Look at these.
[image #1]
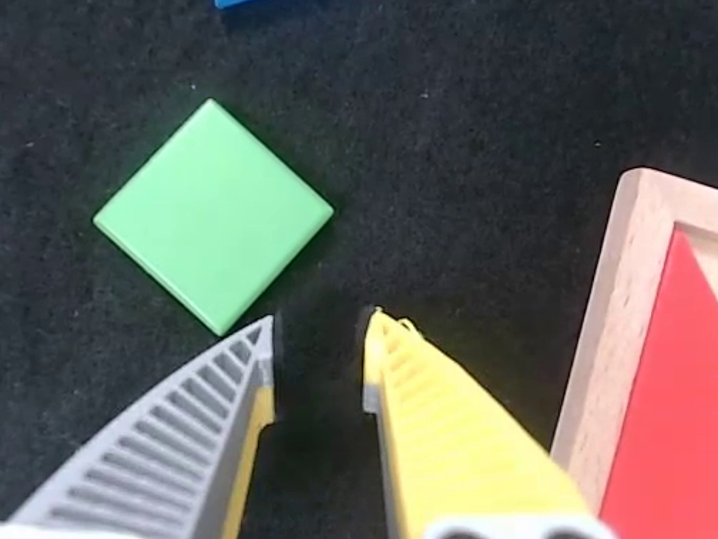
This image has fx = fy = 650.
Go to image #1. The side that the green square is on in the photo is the left.
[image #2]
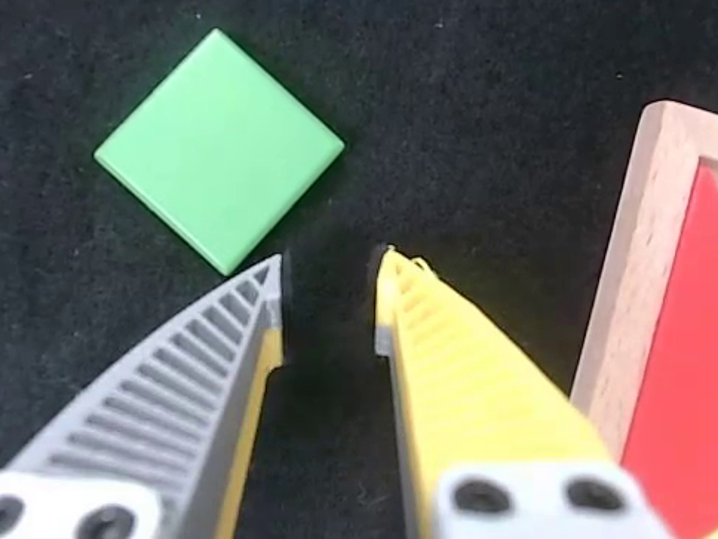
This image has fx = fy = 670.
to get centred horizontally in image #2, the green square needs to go right.
